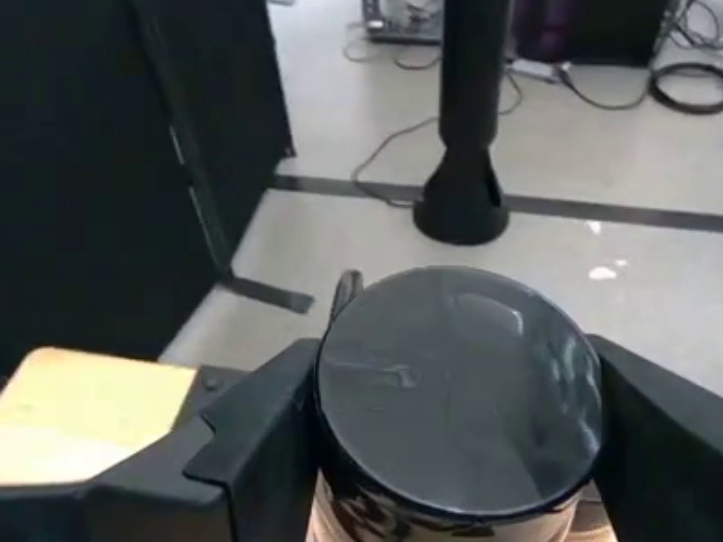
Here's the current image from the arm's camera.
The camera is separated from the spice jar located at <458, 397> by 0.3 ft.
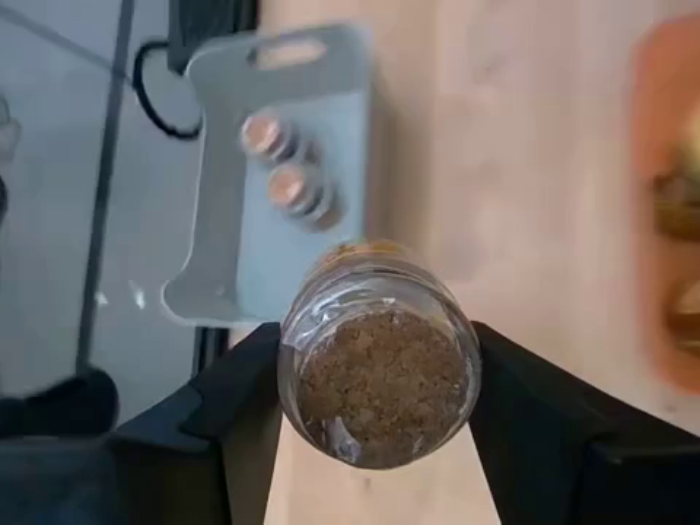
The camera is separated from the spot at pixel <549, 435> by 0.2 ft.
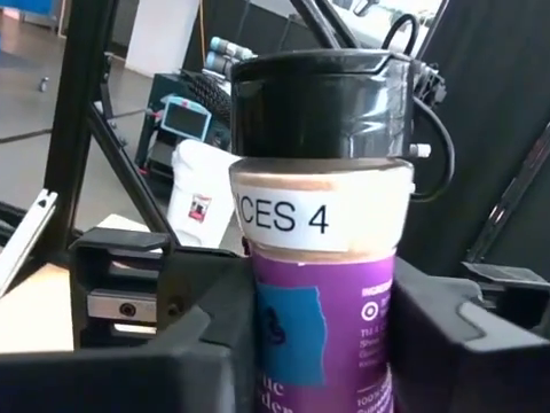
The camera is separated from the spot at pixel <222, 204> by 7.1 ft.
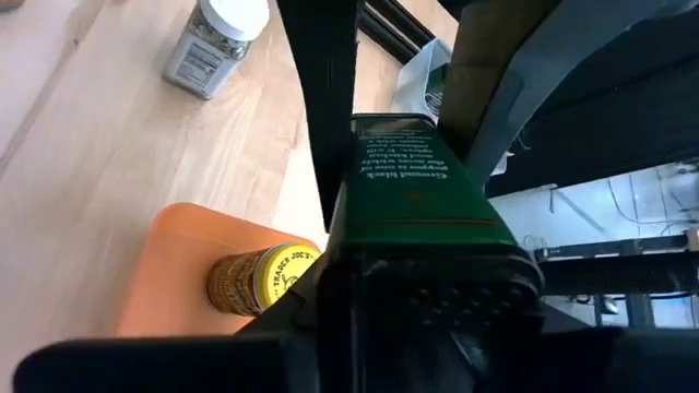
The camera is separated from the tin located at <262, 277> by 0.7 ft.
